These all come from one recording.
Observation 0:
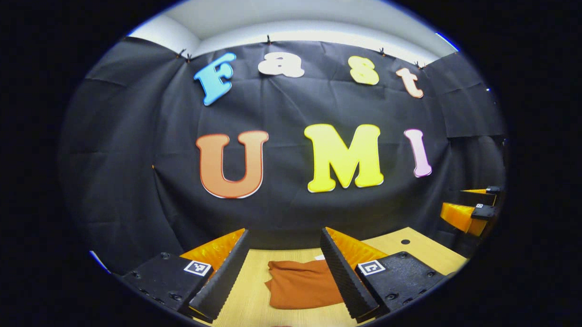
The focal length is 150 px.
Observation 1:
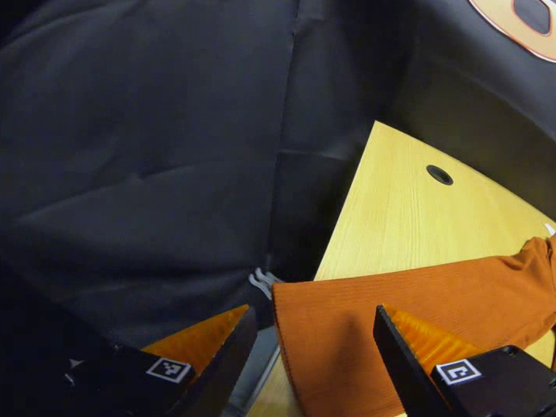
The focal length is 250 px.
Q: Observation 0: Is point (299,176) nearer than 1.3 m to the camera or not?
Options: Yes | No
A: Yes
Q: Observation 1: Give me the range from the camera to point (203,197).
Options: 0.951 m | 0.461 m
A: 0.461 m
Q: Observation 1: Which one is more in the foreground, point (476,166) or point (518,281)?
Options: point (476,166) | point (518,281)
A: point (518,281)
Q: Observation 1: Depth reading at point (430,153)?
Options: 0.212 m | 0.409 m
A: 0.409 m
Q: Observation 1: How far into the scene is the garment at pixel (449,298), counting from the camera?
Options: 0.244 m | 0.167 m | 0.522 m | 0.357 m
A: 0.167 m
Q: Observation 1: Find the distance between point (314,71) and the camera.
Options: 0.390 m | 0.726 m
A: 0.390 m
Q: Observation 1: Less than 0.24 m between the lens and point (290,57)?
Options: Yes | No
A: No
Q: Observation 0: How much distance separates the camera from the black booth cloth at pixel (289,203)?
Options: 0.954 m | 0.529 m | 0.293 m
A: 0.529 m
